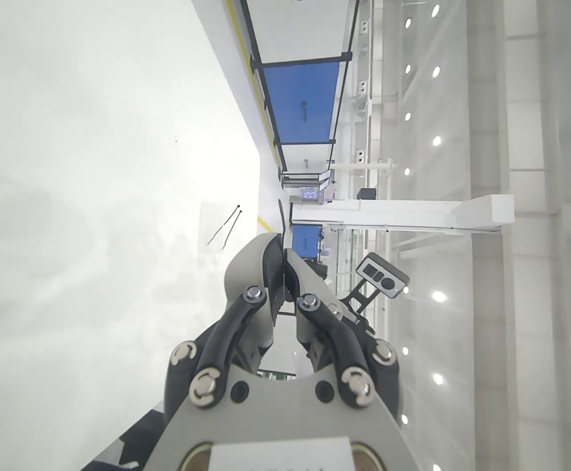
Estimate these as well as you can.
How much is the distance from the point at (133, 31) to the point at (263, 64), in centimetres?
~241.6 centimetres
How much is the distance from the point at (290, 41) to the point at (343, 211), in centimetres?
~274.4 centimetres
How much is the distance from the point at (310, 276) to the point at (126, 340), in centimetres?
~23.4 centimetres
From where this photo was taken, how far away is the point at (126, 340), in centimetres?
~21.9 centimetres
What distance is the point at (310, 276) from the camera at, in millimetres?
~109 millimetres
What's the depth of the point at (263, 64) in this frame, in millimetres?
~1990 millimetres
